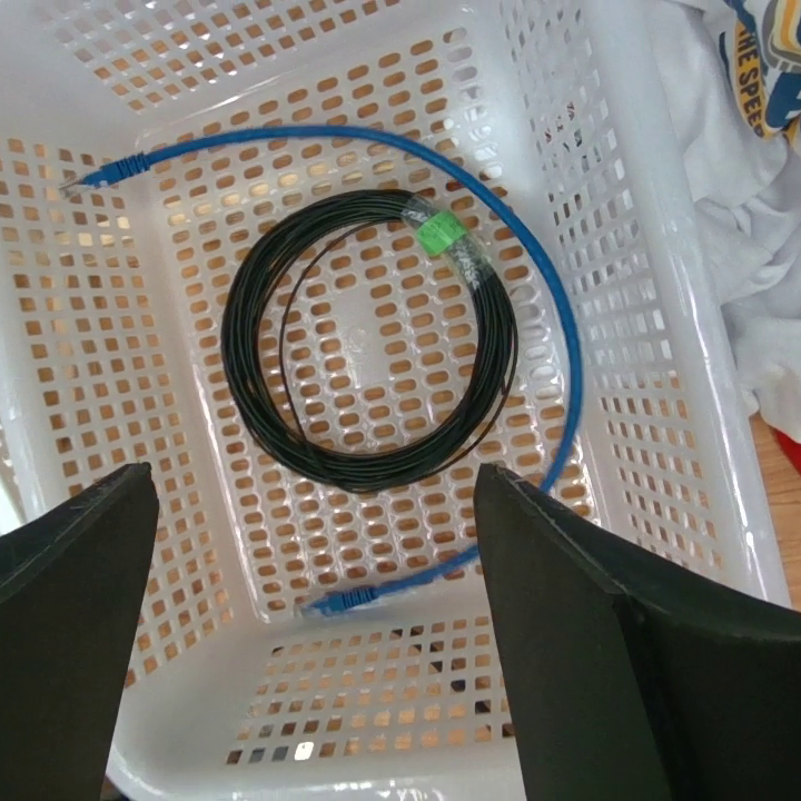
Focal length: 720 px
If the wrist rolled 180 degrees so the camera is upside down, would the black coil at (248, 361) show up to the left or right of the green tag at (443, 233)?
=> right
Tallying items from right to left across the image, does the black coil at (248, 361) get tallied before the green tag at (443, 233)?
=> no
Which of the black coil at (248, 361) or the green tag at (443, 233) survives longer if the picture is cropped downward from its top?
=> the black coil
